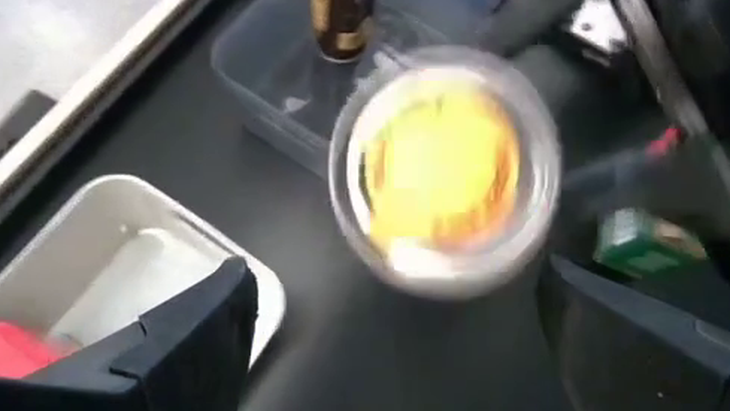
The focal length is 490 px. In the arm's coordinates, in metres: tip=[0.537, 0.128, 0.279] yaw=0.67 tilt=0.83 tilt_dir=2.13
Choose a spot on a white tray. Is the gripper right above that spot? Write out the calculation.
White tray: pixel (126, 248)
Spot straight below the gripper: (322, 394)
Error right in the image ≈ -0.145 m
Error up in the image ≈ 0.094 m
Image right, in the arm's axes = (cos(yaw), sin(yaw)) = (cos(0.67), sin(0.67)) = (0.784, 0.621)
Image up, in the arm's axes = (-sin(yaw), cos(yaw)) = (-0.621, 0.784)
Move = error right × image right + error up × image up = -0.145 × (0.784, 0.621) + 0.094 × (-0.621, 0.784) = (-0.172, -0.016) m
Goal = tip + move = (0.537, 0.128) + (-0.172, -0.016) = (0.365, 0.112) m
Distance to move = √((-0.172)² + (-0.016)²) = 0.173 m
Lined up (within 0.02 m)? 0.173 ≥ 0.02, so no
